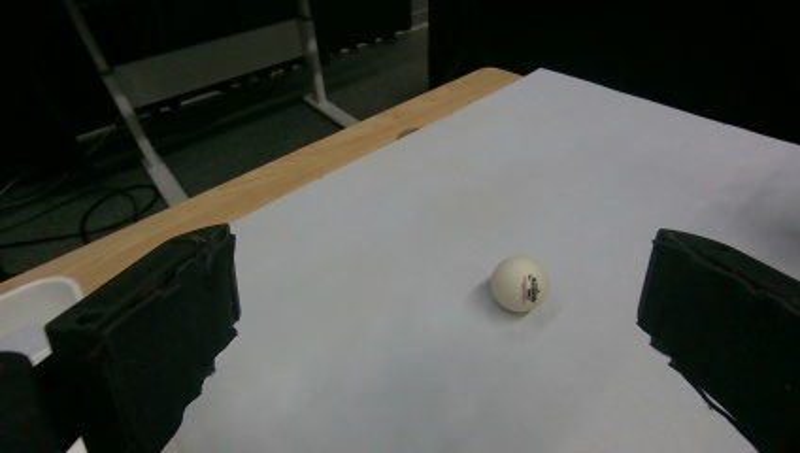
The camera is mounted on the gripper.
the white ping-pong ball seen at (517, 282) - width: 3.6 cm.
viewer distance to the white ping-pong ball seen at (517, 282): 27.7 cm.
